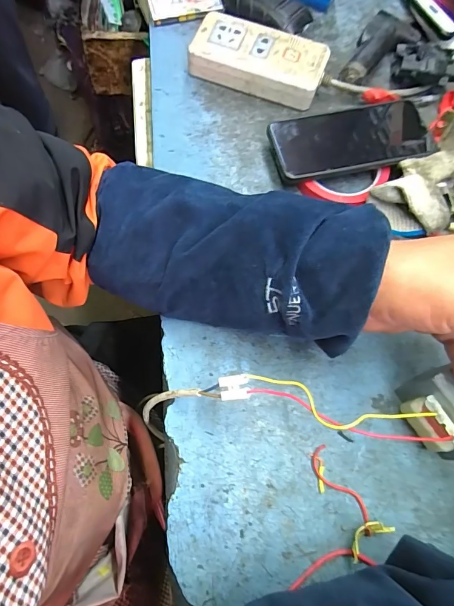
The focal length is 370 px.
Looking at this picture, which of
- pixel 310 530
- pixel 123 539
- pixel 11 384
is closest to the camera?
pixel 11 384

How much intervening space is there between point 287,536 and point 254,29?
52.0 cm

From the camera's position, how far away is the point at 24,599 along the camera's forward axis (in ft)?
0.559

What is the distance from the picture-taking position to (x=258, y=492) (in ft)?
0.961

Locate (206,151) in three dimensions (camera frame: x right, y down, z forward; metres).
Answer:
(-0.026, -0.163, 0.424)

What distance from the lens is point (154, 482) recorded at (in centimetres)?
44.3

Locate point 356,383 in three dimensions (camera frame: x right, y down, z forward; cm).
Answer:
(11.2, 7.3, 33.9)

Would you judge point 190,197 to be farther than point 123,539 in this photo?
No

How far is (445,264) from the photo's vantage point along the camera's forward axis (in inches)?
9.58

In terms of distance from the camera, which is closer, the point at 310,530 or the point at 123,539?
the point at 310,530

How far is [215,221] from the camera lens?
0.279 meters

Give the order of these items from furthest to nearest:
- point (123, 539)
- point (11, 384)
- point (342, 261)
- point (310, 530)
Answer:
point (123, 539) → point (310, 530) → point (342, 261) → point (11, 384)

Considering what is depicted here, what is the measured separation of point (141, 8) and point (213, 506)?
0.720 meters

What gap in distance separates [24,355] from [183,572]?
20.0 centimetres

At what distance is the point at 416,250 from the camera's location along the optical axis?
0.828 ft

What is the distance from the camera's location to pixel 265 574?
270mm

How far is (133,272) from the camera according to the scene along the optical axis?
0.291 m

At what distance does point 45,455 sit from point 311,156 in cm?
36.2

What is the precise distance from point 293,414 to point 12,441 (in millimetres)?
220

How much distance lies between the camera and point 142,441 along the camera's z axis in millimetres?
446

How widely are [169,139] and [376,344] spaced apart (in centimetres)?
30.6

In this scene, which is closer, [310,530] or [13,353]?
[13,353]

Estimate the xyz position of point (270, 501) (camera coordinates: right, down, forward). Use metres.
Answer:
(0.034, 0.161, 0.292)
